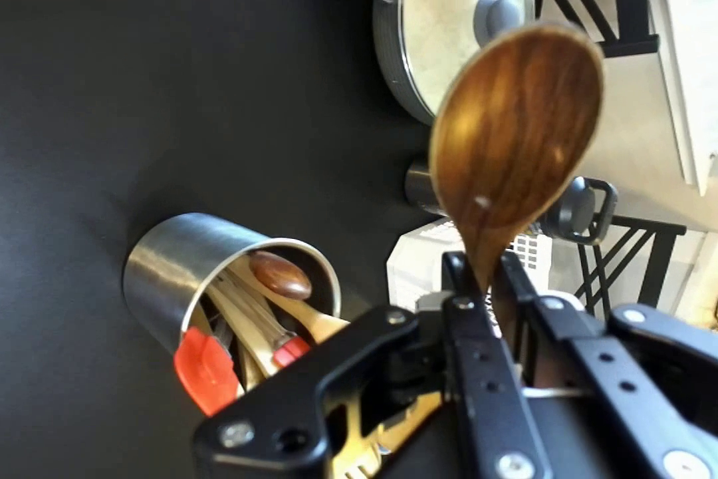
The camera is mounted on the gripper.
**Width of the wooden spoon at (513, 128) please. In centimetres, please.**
6.0 centimetres.

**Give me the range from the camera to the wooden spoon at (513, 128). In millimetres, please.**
136 millimetres.

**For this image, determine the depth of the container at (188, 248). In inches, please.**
16.0 inches.

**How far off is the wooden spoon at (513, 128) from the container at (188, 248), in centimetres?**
34.3 centimetres.

